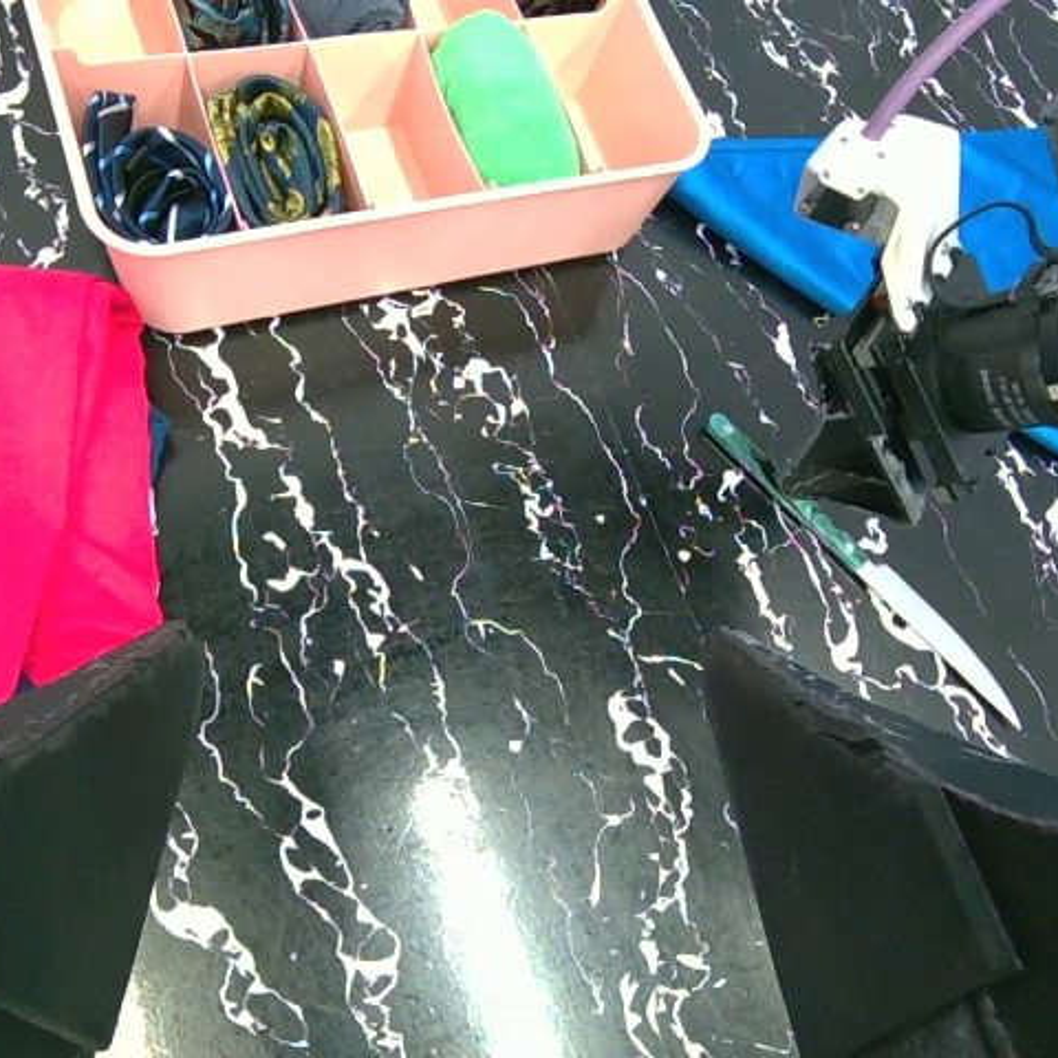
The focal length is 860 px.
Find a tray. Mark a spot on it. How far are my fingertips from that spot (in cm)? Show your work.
Where the fingertips would meet: pixel (457, 648), depth ≈ 14.9 cm
Tray: pixel (428, 225), depth ≈ 40.4 cm
Ahead = object depth − fingertip depth = 40.4 − 14.9 = 25.5 cm
Right of the fingertips ≈ -1.7 cm
Down from the fingertips ≈ -16.6 cm
Distance = √(ahead² + right² + down²) = √(25.5² + (-1.7)² + (-16.6)²) = 30.5 cm
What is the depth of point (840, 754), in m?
0.098
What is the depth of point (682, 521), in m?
0.459
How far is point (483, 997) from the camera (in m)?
0.368
